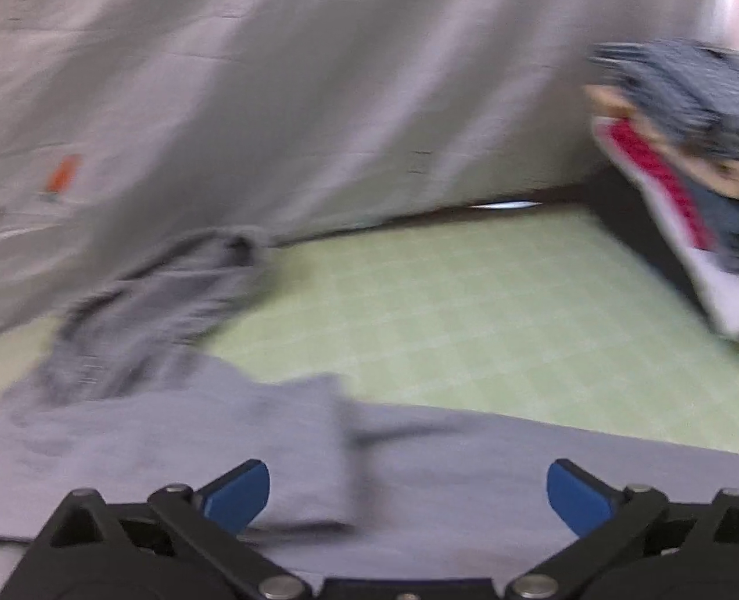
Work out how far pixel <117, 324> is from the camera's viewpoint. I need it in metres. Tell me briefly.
Along the camera's viewing axis, pixel <117, 324> is 0.382 m out.
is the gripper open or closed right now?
The gripper is open, with a wide gap between its two blue pads.
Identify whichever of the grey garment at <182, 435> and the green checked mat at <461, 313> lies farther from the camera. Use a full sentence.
Of the pair the grey garment at <182, 435> and the green checked mat at <461, 313>, the one farther out is the green checked mat.
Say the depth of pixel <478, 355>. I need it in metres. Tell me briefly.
Pixel <478, 355> sits 0.323 m from the camera.
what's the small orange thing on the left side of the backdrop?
It's a small orange mark or tag, but it's too blurry to say exactly what.
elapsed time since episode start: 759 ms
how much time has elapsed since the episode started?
759 ms have elapsed since the episode started.
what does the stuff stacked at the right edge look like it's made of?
It looks like fabric.
